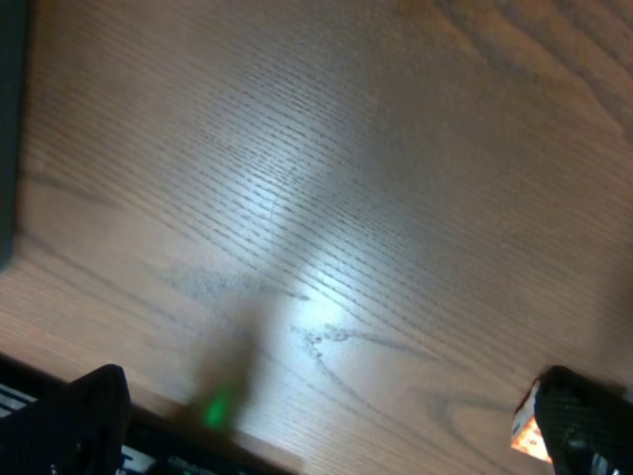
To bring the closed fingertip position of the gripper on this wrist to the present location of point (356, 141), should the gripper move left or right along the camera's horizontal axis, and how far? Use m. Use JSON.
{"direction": "right", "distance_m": 0.021}

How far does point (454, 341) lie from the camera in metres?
0.300

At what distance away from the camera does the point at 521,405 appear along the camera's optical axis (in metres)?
0.317

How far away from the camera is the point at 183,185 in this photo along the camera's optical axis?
279 mm

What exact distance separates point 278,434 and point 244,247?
188 mm

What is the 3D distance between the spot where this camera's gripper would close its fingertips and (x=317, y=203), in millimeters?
182

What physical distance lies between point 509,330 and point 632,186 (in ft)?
0.384

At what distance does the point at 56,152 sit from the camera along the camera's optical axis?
283 mm

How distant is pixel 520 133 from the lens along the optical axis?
22.9 cm

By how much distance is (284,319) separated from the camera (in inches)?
12.46

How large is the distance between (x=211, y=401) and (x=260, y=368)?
65mm

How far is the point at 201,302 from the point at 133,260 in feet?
0.187

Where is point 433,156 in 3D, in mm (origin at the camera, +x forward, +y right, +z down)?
(243, 67, -46)

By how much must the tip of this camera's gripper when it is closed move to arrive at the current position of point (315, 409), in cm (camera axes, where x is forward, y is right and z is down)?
(26.0, -0.2, 10.9)

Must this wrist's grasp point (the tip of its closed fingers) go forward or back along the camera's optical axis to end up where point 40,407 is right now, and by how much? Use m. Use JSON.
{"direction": "back", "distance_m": 0.021}

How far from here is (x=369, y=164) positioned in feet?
0.825

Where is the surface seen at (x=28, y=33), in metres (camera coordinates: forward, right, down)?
(0.250, -0.166, -0.117)

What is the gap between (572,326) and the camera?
279mm

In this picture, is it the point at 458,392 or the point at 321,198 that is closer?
the point at 321,198

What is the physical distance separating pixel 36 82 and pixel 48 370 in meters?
0.257

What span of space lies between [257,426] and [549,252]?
0.277 m

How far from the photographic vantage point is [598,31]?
0.201 metres

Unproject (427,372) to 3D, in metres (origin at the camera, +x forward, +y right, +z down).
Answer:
(0.318, 0.084, 0.101)

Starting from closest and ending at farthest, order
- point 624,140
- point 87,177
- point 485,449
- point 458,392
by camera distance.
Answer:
point 624,140, point 87,177, point 458,392, point 485,449

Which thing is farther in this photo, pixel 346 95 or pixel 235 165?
pixel 235 165

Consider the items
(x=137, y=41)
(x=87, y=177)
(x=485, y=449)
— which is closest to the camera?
(x=137, y=41)
